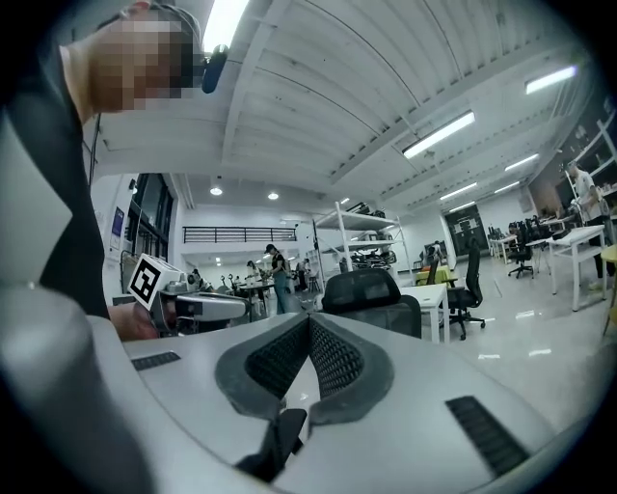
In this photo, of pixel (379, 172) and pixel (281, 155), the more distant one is pixel (379, 172).
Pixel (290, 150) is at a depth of 2.0m.
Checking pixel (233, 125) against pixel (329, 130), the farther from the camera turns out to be pixel (329, 130).
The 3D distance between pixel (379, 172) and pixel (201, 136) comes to 3.3m.
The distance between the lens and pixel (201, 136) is 1.3m.
